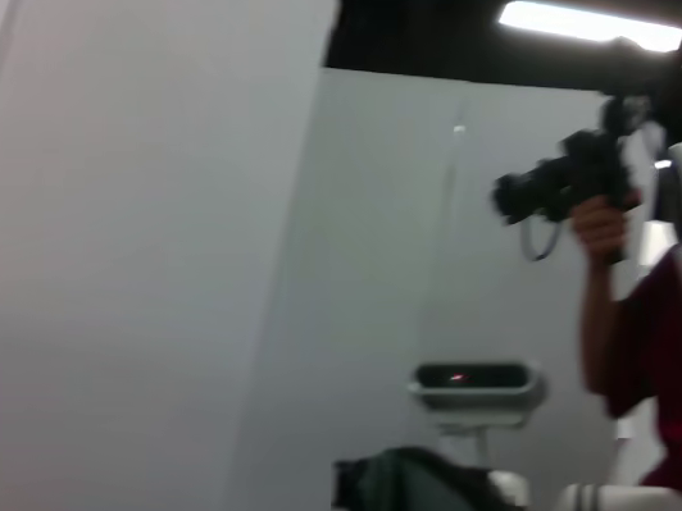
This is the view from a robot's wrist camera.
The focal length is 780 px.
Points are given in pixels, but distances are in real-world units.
Judging from the image, how far is pixel (355, 100) from pixel (132, 320)? 0.98 m
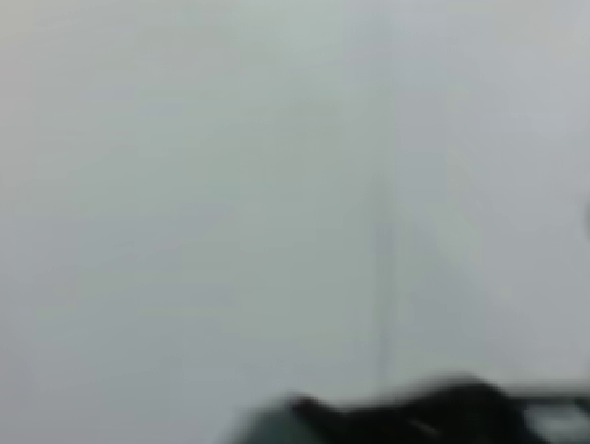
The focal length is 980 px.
Judging from the image, how far is pixel (192, 46) from pixel (415, 141)? 0.19 m
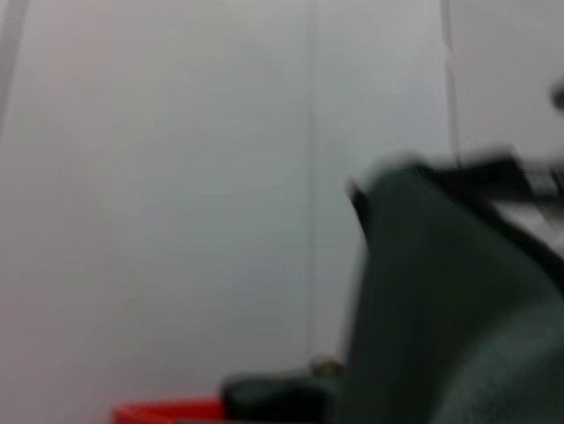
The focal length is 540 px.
Judging from the image, how far is pixel (352, 110) from pixel (27, 392)? 0.51 m
